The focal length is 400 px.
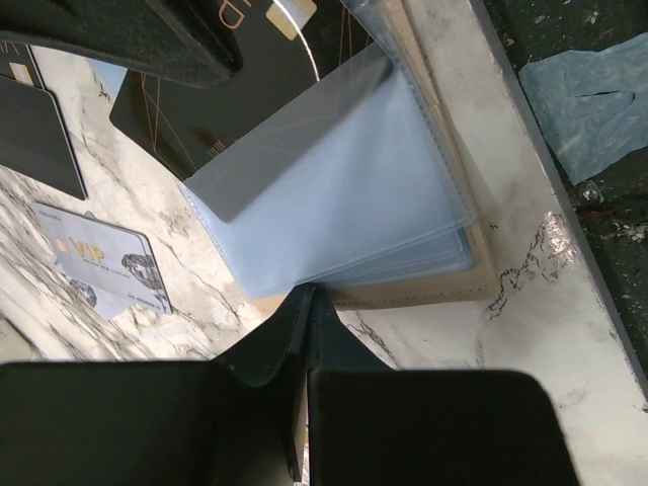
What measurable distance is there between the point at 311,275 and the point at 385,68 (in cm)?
7.6

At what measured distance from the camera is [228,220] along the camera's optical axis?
151 millimetres

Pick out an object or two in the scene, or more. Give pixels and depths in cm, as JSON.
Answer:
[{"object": "black card", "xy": [192, 111], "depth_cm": 12.7}, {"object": "card holder", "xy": [456, 289], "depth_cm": 12.7}, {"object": "pale patterned card", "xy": [106, 268], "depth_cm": 22.5}]

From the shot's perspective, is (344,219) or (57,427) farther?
(344,219)

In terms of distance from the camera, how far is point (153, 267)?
20.3 centimetres

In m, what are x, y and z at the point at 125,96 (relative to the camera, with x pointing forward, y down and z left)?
(0.136, -0.052, 0.070)

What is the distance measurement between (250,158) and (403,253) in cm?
5.8

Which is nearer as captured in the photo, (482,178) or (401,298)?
(482,178)

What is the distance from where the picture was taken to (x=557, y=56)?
3.87 inches

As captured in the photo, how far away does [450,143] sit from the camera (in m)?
0.104

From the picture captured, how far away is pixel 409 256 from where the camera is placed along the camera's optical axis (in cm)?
12.4

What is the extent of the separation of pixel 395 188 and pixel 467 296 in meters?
0.043

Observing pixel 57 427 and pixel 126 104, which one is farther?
pixel 126 104

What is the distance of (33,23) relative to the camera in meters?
0.094

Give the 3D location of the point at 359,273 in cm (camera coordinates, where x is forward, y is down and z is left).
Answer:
(13.6, 0.9, -1.1)

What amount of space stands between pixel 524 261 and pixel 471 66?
0.184 feet

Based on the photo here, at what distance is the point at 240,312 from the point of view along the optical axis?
0.192 metres

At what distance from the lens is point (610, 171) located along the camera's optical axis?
10.7 centimetres
